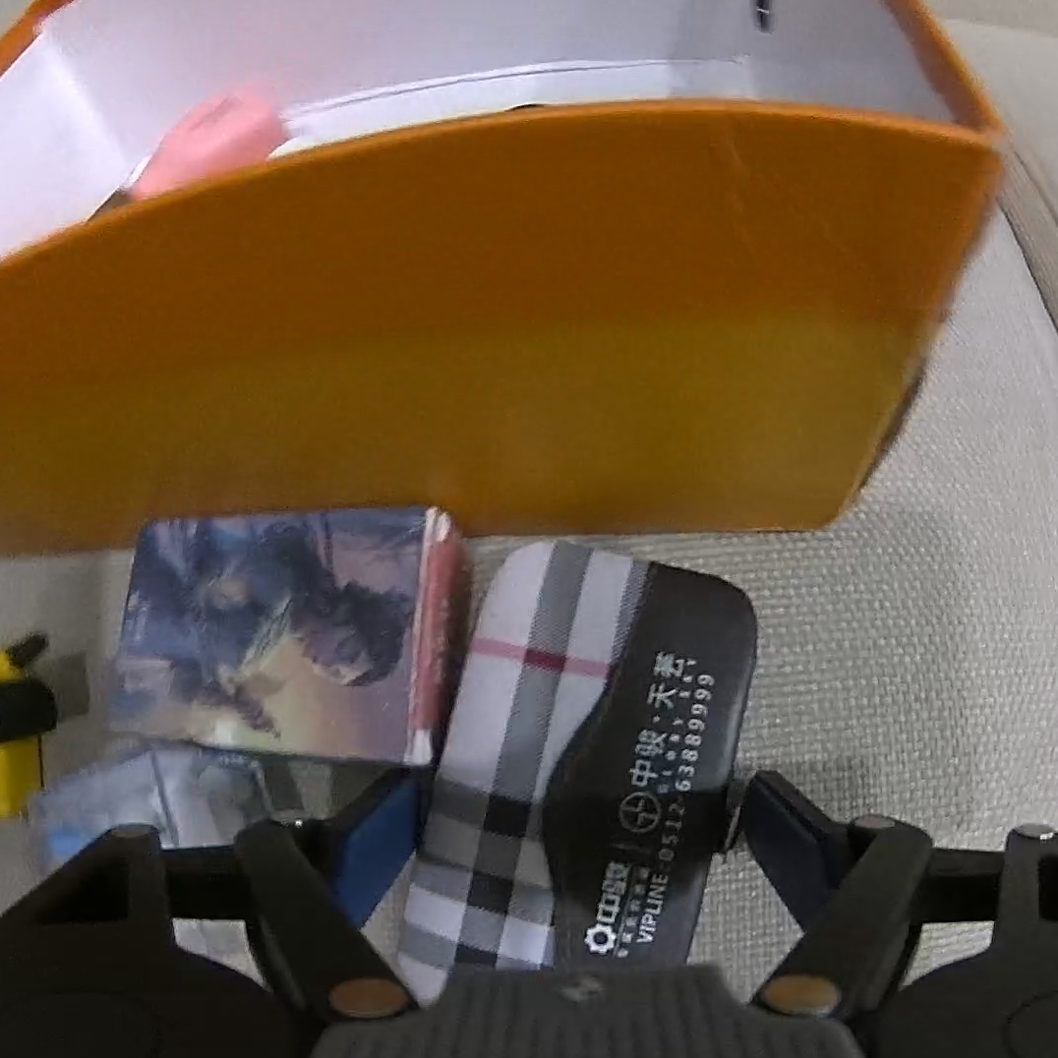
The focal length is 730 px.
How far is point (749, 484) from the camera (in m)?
0.152
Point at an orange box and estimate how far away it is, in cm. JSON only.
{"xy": [656, 299], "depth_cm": 9.7}
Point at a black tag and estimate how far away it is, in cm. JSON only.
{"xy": [634, 800], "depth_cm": 13.8}
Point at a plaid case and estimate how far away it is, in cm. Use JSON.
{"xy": [558, 615], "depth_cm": 15.2}
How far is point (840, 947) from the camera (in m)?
0.062
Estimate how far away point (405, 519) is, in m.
0.164
